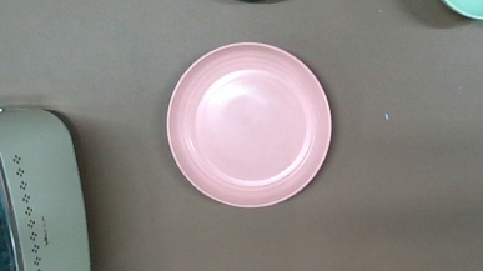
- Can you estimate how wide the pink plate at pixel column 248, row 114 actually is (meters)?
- About 0.201 m.
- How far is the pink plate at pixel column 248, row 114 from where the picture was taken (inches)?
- 23.7 in.
